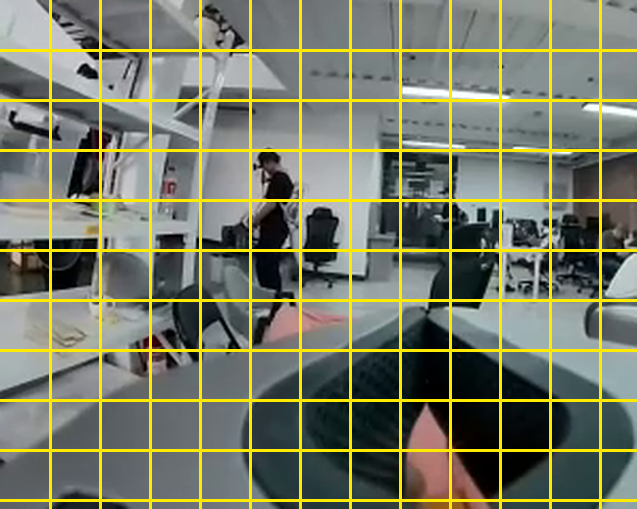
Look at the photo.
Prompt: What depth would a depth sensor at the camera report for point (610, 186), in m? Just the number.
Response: 3.76

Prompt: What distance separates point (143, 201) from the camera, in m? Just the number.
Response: 1.72

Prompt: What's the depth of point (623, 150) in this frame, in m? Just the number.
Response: 3.37

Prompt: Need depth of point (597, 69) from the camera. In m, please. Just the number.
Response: 2.13

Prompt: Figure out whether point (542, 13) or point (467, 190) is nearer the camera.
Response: point (542, 13)

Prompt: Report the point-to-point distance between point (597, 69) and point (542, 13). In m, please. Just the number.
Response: 1.60

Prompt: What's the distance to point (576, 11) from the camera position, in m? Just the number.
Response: 1.33

